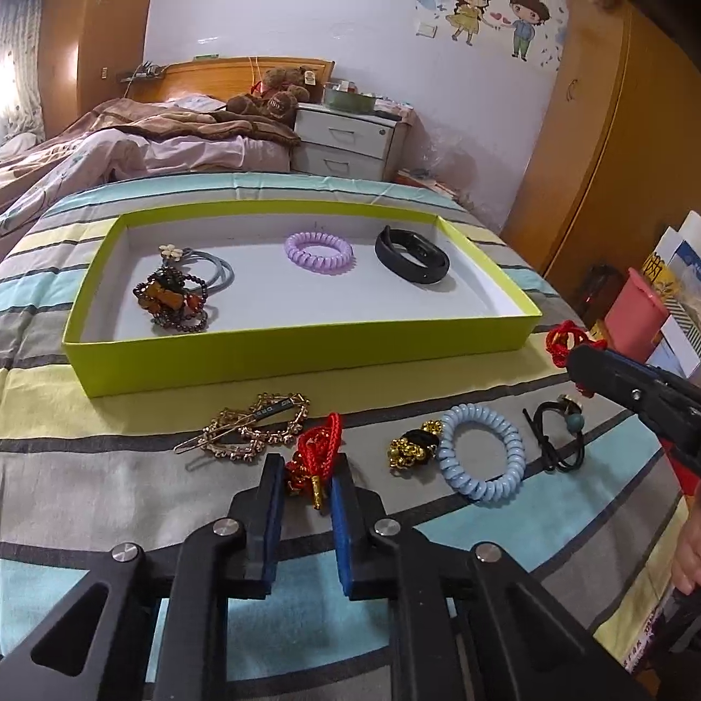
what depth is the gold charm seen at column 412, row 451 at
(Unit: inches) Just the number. 5.2
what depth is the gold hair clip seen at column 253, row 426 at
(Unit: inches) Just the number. 5.6
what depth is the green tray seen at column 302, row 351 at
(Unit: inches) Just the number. 5.8
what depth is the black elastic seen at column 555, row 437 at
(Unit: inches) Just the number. 6.3
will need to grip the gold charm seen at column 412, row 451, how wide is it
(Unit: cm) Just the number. 1.6
